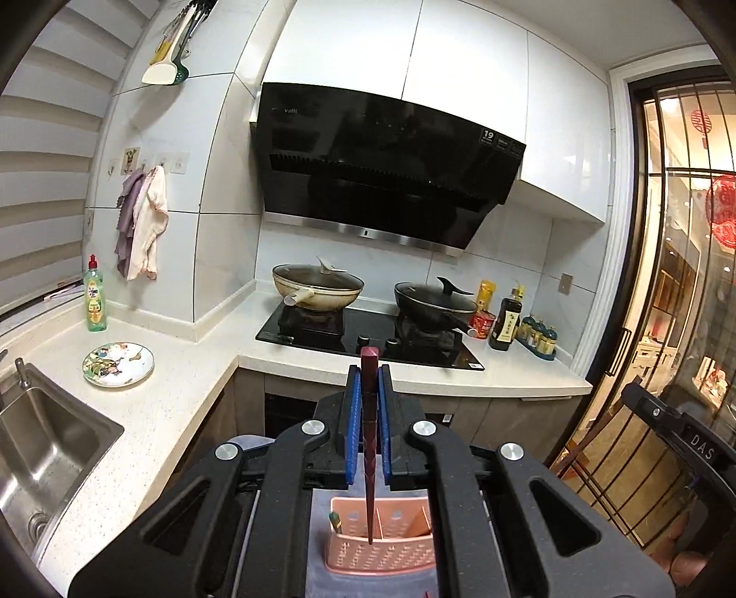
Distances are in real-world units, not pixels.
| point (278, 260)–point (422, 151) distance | 30.8 inches |
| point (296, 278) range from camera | 35.5 inches |
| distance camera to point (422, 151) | 32.1 inches |
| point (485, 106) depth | 29.1 inches |
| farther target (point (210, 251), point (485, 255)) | point (485, 255) |
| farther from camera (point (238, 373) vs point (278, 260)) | point (278, 260) |
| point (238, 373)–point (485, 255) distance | 46.7 inches |
